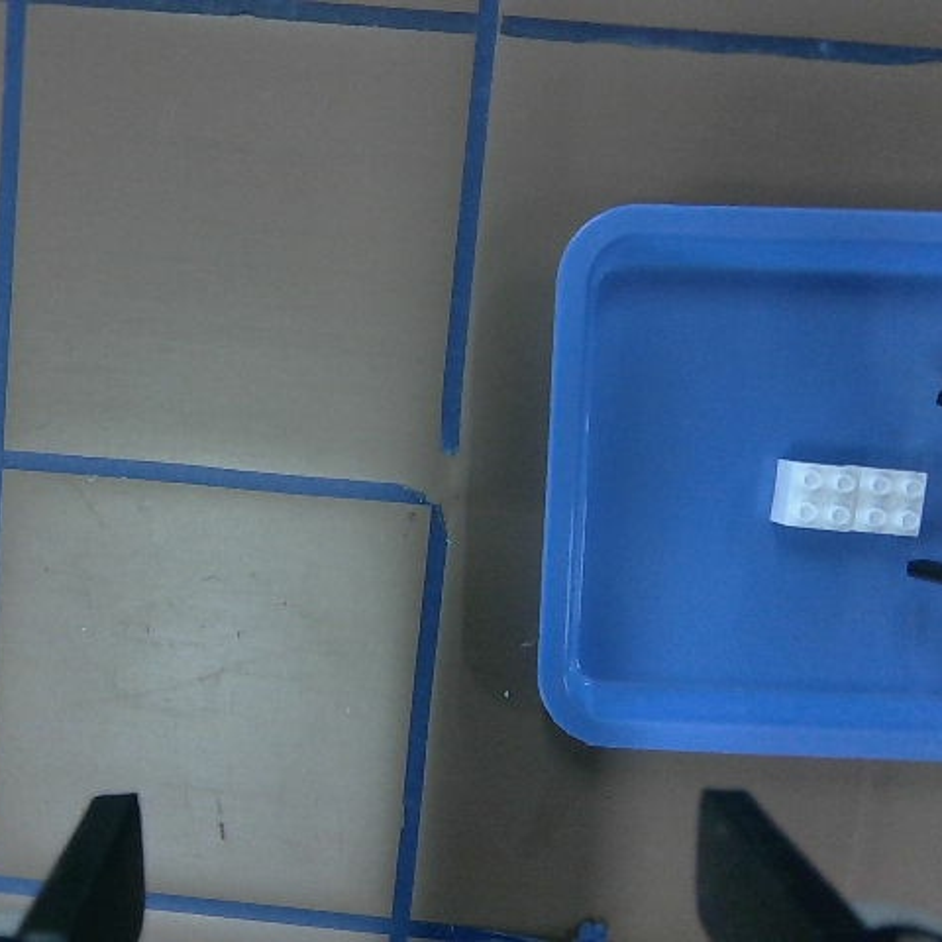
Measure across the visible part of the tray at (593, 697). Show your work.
Real size ≈ 26.3 cm
Opposite edges: (755, 754), (773, 208)
Apparent size = √((773 - 755)² + (754 - 208)²) = 546 px
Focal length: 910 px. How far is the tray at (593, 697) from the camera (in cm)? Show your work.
Distance = focal length · real size / apparent size = 910 · 26.3 / 546 = 43.8 cm
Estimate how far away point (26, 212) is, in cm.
47.6
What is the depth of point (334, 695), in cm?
49.0
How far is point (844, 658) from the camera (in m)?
0.473
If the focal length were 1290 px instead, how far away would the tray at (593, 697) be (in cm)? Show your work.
Distance = focal length · real size / apparent size = 1290 · 26.3 / 546 = 62.1 cm
